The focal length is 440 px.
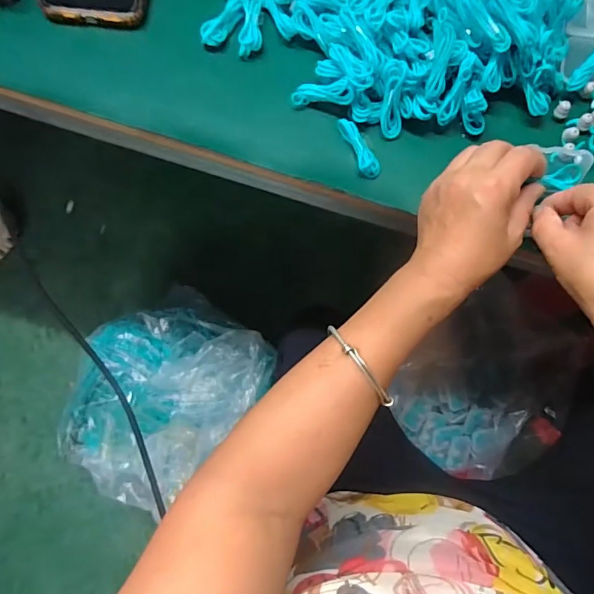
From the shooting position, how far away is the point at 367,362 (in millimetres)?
280

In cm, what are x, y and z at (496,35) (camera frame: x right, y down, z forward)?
(15.1, -19.3, 32.0)

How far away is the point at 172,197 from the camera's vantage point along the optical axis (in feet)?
3.837

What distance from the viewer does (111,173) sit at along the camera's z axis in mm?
1180

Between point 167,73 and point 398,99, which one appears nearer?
point 398,99

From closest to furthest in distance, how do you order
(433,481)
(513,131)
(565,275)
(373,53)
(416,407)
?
1. (565,275)
2. (373,53)
3. (513,131)
4. (433,481)
5. (416,407)

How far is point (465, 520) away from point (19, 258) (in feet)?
3.852

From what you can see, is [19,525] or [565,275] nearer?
[565,275]

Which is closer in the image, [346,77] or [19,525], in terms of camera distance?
[346,77]

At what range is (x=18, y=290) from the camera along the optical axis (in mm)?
1152

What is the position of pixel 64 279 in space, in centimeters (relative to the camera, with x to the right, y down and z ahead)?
(-54.1, -3.4, 116.1)

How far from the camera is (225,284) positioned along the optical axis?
121.1 cm

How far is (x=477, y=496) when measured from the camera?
46.1 centimetres

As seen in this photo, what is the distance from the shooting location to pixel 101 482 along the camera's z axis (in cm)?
82.5

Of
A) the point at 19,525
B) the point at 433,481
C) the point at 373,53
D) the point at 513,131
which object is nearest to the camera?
the point at 373,53

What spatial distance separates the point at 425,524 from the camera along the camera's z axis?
1.131 ft

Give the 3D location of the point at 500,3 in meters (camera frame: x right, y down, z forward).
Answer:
(0.153, -0.214, 0.318)

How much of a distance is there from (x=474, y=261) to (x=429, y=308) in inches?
1.79

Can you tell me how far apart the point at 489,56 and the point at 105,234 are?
1.038 meters

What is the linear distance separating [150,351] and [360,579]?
2.391 feet

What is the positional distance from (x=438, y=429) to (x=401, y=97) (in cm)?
52.2

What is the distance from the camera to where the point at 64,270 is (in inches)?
45.95

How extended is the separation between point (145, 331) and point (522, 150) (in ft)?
2.578
